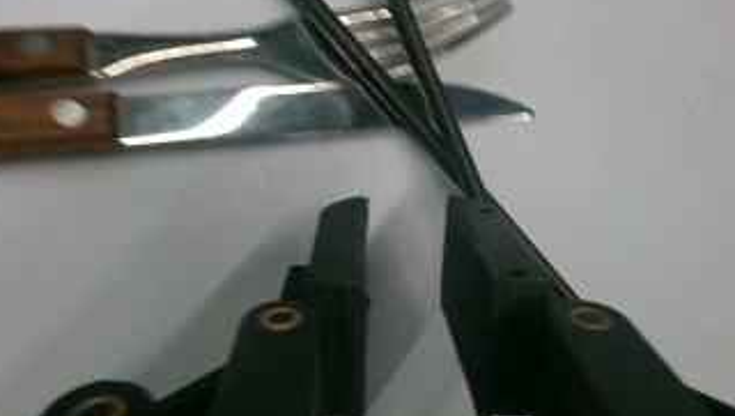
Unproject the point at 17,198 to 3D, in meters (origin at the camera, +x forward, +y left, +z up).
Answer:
(0.111, 0.079, 0.002)

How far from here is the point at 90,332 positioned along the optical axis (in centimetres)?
10.6

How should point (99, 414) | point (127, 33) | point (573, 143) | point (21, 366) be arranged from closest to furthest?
point (99, 414)
point (21, 366)
point (127, 33)
point (573, 143)

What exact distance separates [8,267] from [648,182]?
166mm

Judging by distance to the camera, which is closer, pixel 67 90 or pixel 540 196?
pixel 67 90

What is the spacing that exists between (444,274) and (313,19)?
83 millimetres

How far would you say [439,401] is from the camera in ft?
0.38

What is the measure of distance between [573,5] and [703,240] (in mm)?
83

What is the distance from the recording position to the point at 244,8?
0.14 m

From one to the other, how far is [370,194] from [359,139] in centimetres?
1.5

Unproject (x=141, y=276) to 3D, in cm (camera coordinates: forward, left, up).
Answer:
(11.1, 5.1, -1.5)

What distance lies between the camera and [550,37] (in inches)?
6.17

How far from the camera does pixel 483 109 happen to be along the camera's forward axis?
141 millimetres

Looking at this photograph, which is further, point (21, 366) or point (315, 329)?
point (21, 366)

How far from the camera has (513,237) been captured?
0.08 meters

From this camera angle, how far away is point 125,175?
0.382ft

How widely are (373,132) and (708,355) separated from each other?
0.351 ft

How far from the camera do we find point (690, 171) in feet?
0.49

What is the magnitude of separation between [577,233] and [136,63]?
123mm

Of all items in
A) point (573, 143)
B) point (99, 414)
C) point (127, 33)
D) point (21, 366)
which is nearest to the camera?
point (99, 414)

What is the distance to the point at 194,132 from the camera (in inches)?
4.67

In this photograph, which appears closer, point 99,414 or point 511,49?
point 99,414

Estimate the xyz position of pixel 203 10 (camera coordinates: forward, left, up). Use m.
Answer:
(0.136, 0.045, 0.054)
